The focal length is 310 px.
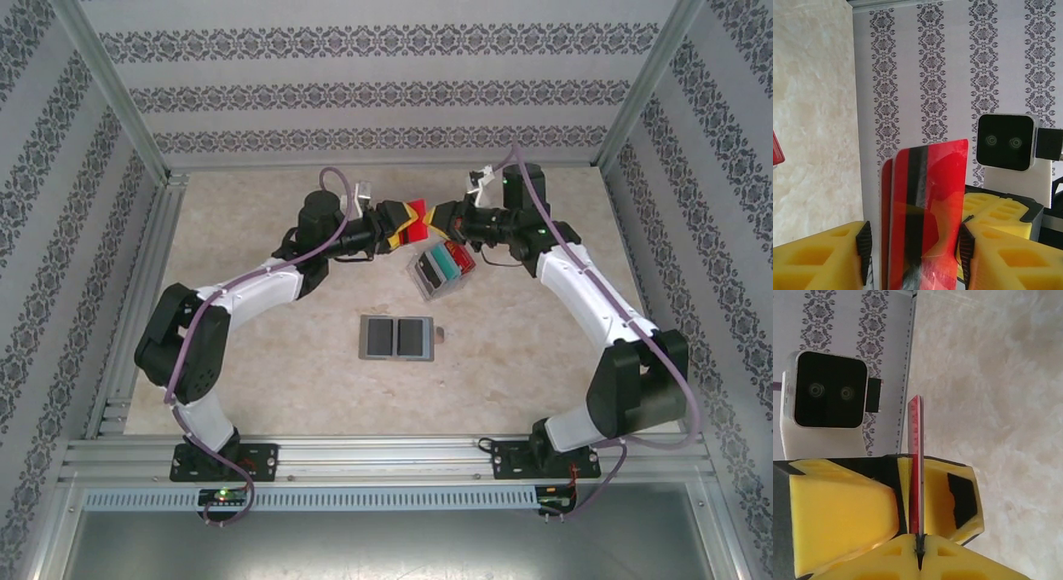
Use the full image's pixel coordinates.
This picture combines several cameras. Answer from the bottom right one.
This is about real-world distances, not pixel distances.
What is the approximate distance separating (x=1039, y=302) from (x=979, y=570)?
0.407m

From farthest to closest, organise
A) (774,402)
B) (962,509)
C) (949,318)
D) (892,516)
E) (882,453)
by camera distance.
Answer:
(882,453)
(774,402)
(949,318)
(962,509)
(892,516)

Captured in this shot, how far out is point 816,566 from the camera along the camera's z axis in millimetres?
103

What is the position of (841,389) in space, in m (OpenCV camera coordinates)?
(-0.045, -0.027, 0.185)

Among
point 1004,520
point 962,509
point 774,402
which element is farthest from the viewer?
point 774,402

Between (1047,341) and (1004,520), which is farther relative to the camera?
(1004,520)

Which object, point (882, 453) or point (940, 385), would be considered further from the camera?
point (882, 453)

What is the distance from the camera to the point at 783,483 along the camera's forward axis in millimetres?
117

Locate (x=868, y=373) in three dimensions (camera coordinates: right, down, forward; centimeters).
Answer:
(-3.1, -3.8, 19.4)

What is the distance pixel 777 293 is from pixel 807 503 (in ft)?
2.389

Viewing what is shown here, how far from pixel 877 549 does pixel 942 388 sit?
1.745 ft

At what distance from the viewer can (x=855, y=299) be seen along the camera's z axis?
0.769 m

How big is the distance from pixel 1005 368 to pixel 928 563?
0.409 meters

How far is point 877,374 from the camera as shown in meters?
0.811

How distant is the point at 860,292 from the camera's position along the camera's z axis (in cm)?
77.4

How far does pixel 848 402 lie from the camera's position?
0.620 ft

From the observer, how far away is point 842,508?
10.5 centimetres

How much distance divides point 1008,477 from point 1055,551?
109mm

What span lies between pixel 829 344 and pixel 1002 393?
1.574 ft

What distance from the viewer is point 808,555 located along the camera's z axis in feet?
0.340

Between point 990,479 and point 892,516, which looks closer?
point 892,516

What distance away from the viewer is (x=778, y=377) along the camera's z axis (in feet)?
2.313

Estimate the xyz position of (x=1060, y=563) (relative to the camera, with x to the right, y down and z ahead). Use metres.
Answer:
(0.157, 0.142, 0.342)
